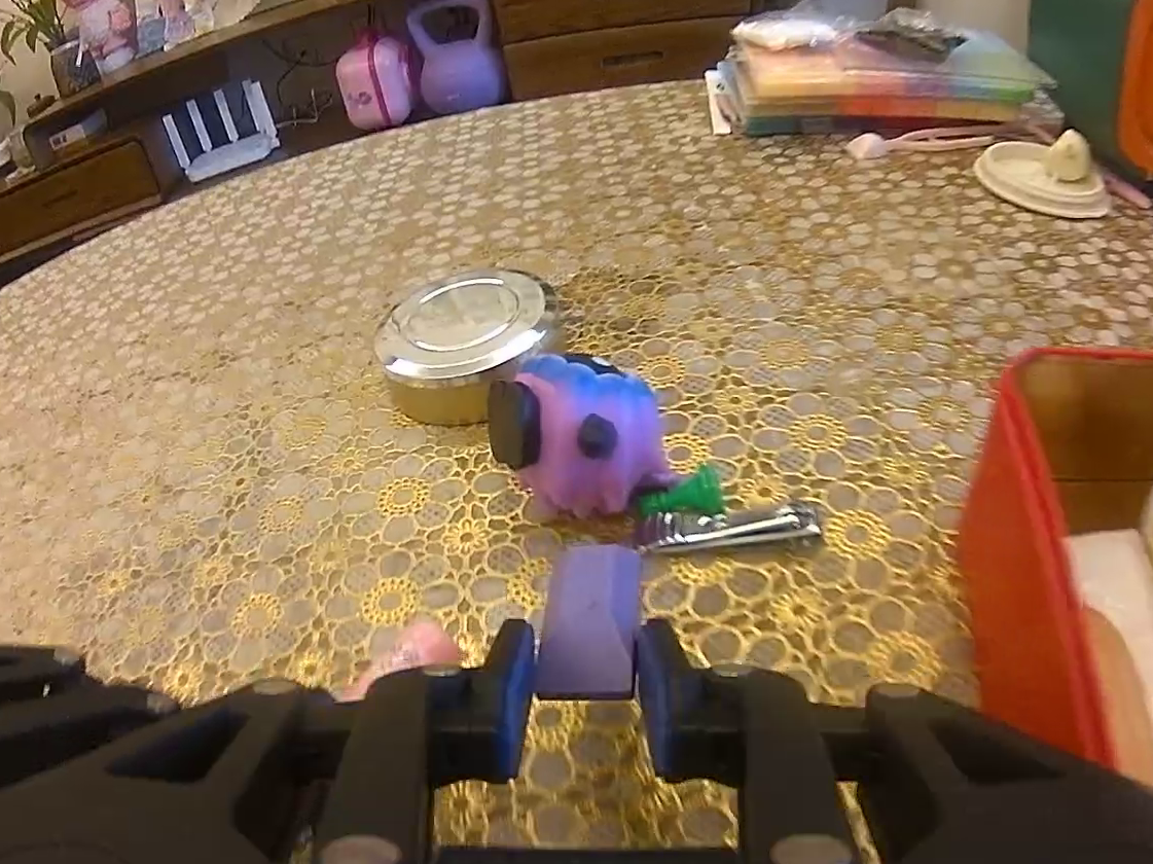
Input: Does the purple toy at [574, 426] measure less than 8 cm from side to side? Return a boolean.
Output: True
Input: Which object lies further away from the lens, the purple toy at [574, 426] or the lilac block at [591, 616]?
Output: The more distant is the purple toy.
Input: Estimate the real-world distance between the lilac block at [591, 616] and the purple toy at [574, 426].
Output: Close to 77 mm.
